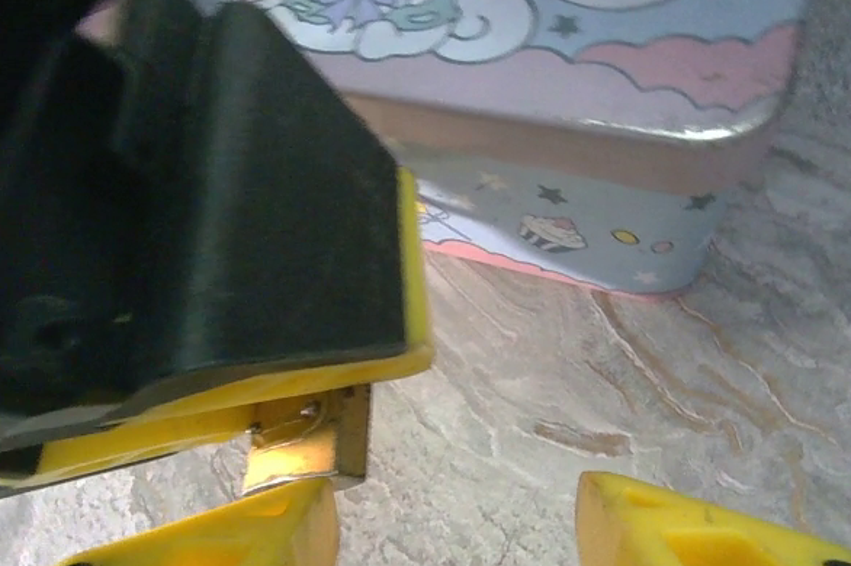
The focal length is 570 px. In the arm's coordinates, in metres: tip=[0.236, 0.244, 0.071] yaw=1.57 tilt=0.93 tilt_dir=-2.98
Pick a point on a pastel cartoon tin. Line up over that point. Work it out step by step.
Pastel cartoon tin: at (565, 28)
Where the gripper would land: (504, 524)
Error right in the picture ≈ 0.026 m
Error up in the picture ≈ 0.075 m
Picture right, in the arm's axes = (cos(yaw), sin(yaw)) = (cos(1.57), sin(1.57)) = (0.001, 1.000)
Picture up, in the arm's axes = (-sin(yaw), cos(yaw)) = (-1.000, 0.001)
Move = error right × picture right + error up × picture up = 0.026 × (0.001, 1.000) + 0.075 × (-1.000, 0.001) = (-0.075, 0.026) m
Target = tip + move = (0.236, 0.244) + (-0.075, 0.026) = (0.161, 0.270) m
Length of the move = √((-0.075)² + 0.026²) = 0.079 m
Lined up already (within 0.02 m)? 0.079 ≥ 0.02, so no
